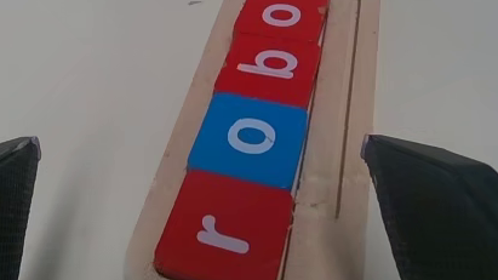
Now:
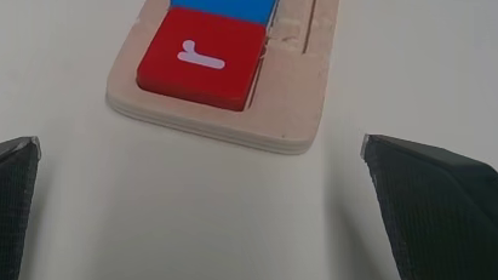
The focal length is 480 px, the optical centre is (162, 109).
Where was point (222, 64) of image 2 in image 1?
[246, 248]
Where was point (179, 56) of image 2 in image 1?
[199, 237]
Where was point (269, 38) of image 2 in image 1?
[296, 203]
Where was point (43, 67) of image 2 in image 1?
[56, 234]
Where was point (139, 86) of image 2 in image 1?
[158, 272]
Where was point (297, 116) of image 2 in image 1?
out of view
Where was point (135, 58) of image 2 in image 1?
[151, 234]
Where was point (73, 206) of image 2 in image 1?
out of view
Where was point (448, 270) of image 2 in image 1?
on the gripper
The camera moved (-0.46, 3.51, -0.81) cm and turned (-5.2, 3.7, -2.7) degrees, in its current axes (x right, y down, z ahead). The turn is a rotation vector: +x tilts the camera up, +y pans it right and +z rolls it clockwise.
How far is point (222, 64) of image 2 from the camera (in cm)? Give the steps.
In image 1: (246, 248)
Lens distortion: small
Corrected for the turn = (246, 248) rotated by (5.2, -3.7, 2.7) degrees = (207, 204)
Shift in y = 204 − 64 = 140 px
Pixels from centre = 204 − 109 = 95 px
Depth = (focal length × move down − pixels from centre × move ahead) ÷ shift = (480 × 3.51 − 95 × (-0.81)) ÷ 140 = (1684.8 − (-76.95)) ÷ 140 = 1761.75 ÷ 140 = 12.6 cm
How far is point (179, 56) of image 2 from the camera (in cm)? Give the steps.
In image 1: (199, 237)
Lens distortion: small
Corrected for the turn = (199, 237) rotated by (5.2, -3.7, 2.7) degrees = (163, 192)
Shift in y = 192 − 56 = 136 px
Pixels from centre = 192 − 109 = 83 px
Depth = (focal length × move down − pixels from centre × move ahead) ÷ shift = (480 × 3.51 − 83 × (-0.81)) ÷ 136 = (1684.8 − (-67.23)) ÷ 136 = 1752.03 ÷ 136 = 12.9 cm
